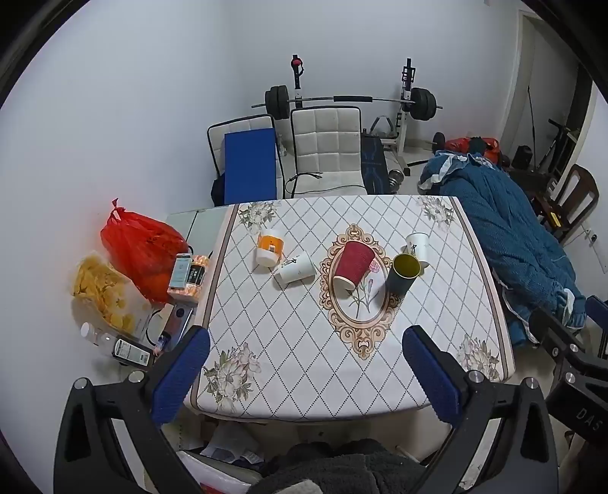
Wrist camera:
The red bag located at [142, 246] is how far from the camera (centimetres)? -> 56.9cm
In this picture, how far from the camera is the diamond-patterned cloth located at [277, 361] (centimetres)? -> 53.1cm
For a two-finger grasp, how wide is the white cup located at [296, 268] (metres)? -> 0.060m
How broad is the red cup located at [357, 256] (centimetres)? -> 7.6cm
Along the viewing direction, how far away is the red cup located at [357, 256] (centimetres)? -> 59.5cm
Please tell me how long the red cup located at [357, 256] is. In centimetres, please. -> 13.0cm
